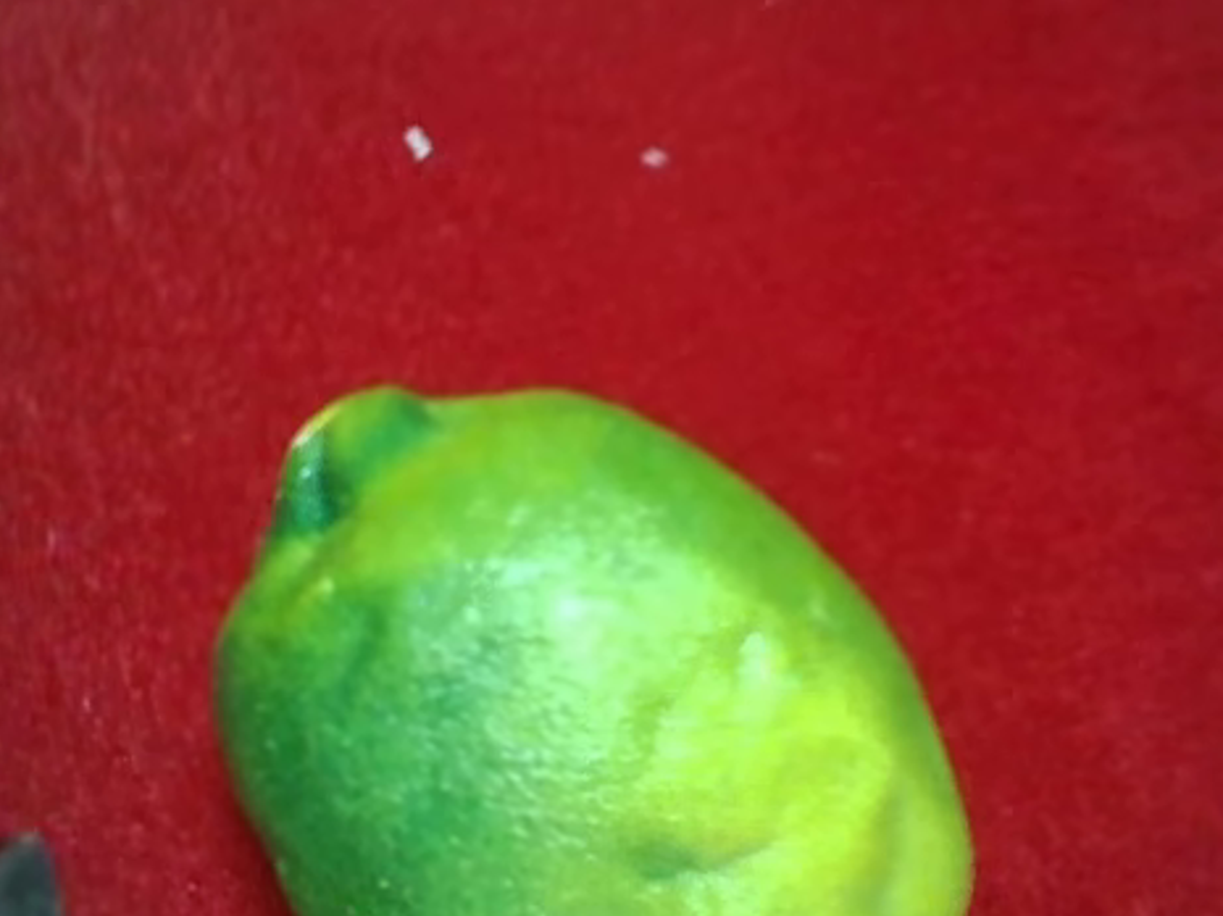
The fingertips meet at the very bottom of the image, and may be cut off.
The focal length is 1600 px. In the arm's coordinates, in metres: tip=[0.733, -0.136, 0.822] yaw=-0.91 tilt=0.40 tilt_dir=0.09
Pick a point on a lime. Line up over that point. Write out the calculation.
Lime: pixel (590, 751)
Where the gripper would land: (658, 834)
Gap right in the picture ≈ -0.006 m
Gap up in the picture ≈ 0.007 m
Picture right, in the arm's axes = (cos(yaw), sin(yaw)) = (cos(-0.91), sin(-0.91)) = (0.614, -0.790)
Picture up, in the arm's axes = (-sin(yaw), cos(yaw)) = (0.790, 0.614)
Move = gap right · picture right + gap up · picture up = -0.006 · (0.614, -0.790) + 0.007 · (0.790, 0.614) = (0.002, 0.009) m
Goal = tip + move = (0.733, -0.136) + (0.002, 0.009) = (0.735, -0.127) m
Distance to move = √(0.002² + 0.009²) = 0.009 m
Lined up before moving (within 0.02 m)? 0.009 < 0.02, so yes
